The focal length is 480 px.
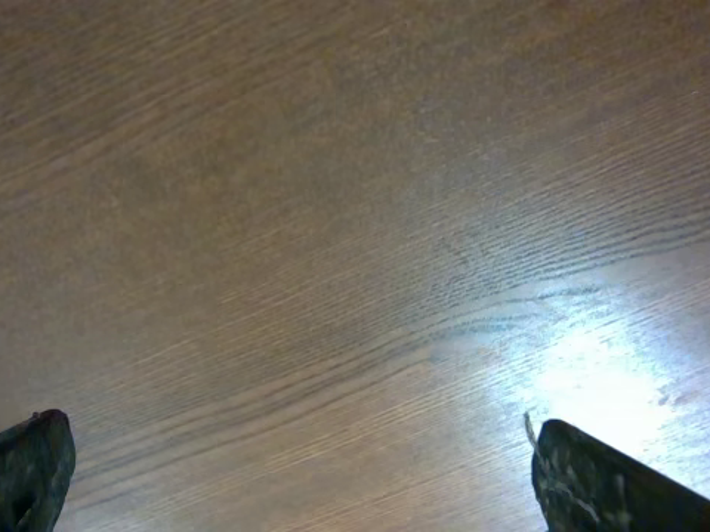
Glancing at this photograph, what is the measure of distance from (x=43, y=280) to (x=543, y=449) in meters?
0.246

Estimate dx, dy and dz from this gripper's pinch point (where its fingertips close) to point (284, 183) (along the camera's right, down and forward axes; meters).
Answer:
(-0.027, -0.076, 0.148)

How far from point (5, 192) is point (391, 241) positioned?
0.652 feet

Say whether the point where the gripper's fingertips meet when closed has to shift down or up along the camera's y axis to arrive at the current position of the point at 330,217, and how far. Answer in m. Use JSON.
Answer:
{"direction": "up", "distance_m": 0.059}

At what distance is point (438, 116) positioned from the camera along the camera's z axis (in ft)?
0.802

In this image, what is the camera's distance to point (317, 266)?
25.4cm

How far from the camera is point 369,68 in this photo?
0.234m

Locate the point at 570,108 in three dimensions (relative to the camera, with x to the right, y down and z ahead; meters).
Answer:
(0.108, -0.080, 0.252)

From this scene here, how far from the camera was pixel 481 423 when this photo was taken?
29.0cm

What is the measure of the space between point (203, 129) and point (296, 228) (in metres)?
0.068

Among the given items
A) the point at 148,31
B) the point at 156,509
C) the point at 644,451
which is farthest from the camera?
the point at 644,451

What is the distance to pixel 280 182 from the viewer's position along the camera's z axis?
0.792ft

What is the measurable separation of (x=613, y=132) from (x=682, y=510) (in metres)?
0.233

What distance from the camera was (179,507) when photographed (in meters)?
0.279

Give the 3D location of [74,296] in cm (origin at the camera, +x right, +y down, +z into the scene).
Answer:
(-14.9, 1.6, 24.1)

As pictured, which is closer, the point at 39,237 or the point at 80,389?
the point at 39,237

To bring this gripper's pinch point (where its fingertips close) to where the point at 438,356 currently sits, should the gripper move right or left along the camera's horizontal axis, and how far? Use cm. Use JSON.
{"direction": "right", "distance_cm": 5.6}

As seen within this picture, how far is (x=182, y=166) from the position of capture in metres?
0.233

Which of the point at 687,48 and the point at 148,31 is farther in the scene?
the point at 687,48

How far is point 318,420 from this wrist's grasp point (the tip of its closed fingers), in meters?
0.190

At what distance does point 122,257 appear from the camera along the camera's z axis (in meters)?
0.239

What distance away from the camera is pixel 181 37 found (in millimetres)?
219

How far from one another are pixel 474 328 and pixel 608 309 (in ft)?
0.251

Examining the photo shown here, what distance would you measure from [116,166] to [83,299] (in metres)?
0.073

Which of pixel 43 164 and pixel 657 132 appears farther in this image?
pixel 657 132

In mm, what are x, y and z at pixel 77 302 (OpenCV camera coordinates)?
(-148, 19, 242)

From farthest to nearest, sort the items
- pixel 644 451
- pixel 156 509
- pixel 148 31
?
pixel 644 451, pixel 156 509, pixel 148 31
